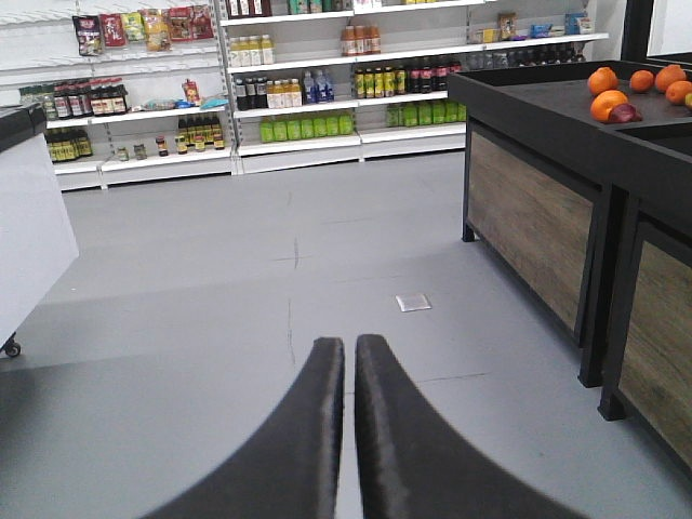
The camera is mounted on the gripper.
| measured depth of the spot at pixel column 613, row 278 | 135 centimeters. |
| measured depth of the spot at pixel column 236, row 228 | 293 centimeters. |
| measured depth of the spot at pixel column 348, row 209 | 309 centimeters. |
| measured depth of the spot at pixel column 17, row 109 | 159 centimeters. |
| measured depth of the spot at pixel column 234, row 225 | 299 centimeters. |
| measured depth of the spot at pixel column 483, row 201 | 221 centimeters. |
